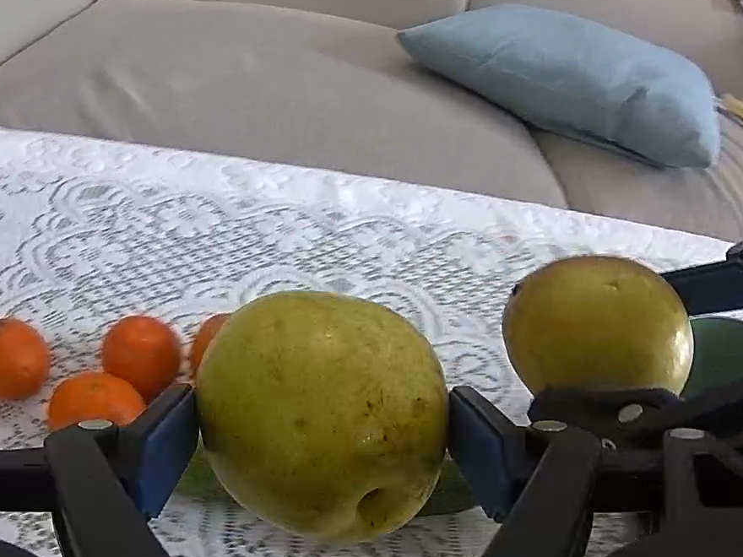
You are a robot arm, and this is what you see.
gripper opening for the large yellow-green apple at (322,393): 5.5 cm
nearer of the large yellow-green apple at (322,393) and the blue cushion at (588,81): The large yellow-green apple
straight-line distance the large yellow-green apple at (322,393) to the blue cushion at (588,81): 73.7 cm
